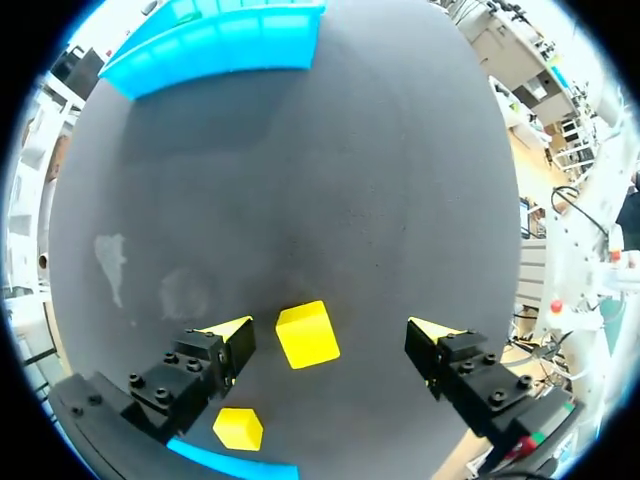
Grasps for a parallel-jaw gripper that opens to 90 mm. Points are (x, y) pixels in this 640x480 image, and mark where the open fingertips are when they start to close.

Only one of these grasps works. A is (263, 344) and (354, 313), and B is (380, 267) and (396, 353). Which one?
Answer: A

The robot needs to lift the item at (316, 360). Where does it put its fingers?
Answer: [[270, 337], [345, 317]]

